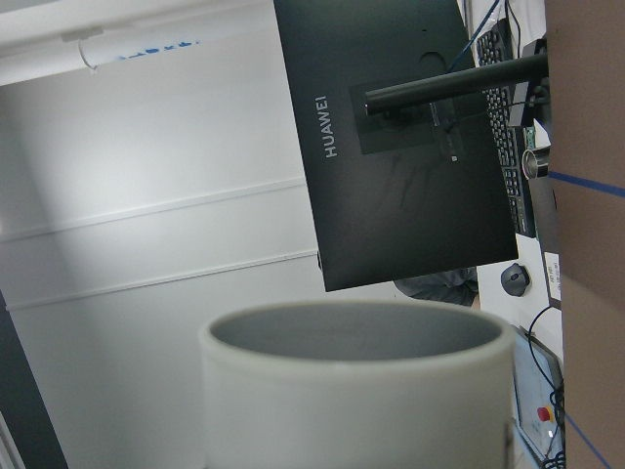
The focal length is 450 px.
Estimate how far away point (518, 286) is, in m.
1.048
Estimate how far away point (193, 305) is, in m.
2.720
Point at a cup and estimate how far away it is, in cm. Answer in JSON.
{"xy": [317, 385], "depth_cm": 8.7}
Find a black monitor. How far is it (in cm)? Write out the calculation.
Position in the image: (406, 191)
Edges: (300, 146), (485, 113)
Apparent size = sqrt((485 - 300)**2 + (146 - 113)**2) = 188 px
True size ~ 31.1 cm
Depth = focal length * true size / apparent size = 450 * 31.1 / 188 = 74.4 cm
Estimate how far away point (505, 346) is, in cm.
11.6
